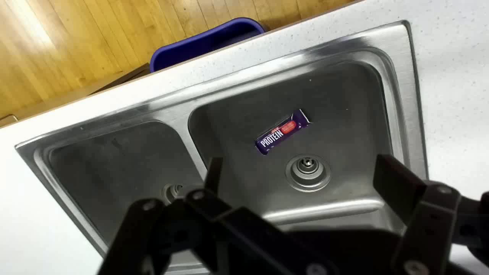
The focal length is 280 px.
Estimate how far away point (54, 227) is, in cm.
77.4
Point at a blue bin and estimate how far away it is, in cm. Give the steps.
Pixel: (199, 45)
Edge pixels: (150, 61), (258, 22)
Size in pixels = sqrt((258 - 150)^2 + (61 - 22)^2) = 115 px
Physical size ≈ 35.7 cm
Distance from the camera = focal length * physical size / size in pixels = 280 * 35.7 / 115 = 86.9 cm
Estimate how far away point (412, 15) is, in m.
0.40
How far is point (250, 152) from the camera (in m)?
0.70
